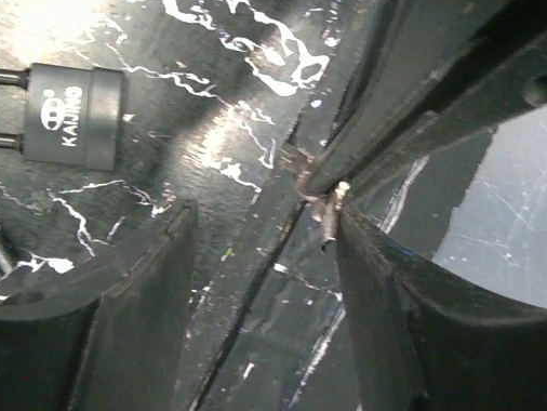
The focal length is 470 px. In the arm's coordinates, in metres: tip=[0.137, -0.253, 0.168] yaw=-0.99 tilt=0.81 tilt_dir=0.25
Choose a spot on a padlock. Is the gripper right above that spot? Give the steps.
Padlock: pixel (75, 96)
Going straight down, the gripper lands at: (185, 155)
Error right in the image ~ -0.062 m
Error up in the image ~ 0.036 m
Image right, in the arm's axes = (cos(yaw), sin(yaw)) = (cos(-0.99), sin(-0.99)) = (0.549, -0.836)
Image up, in the arm's axes = (-sin(yaw), cos(yaw)) = (0.836, 0.549)
Move = error right * image right + error up * image up = -0.062 * (0.549, -0.836) + 0.036 * (0.836, 0.549) = (-0.004, 0.072) m
Goal = tip + move = (0.137, -0.253) + (-0.004, 0.072) = (0.133, -0.181) m
Distance to move = sqrt((-0.004)**2 + 0.072**2) = 0.072 m
Lined up (within 0.02 m)? 0.072 >= 0.02, so no
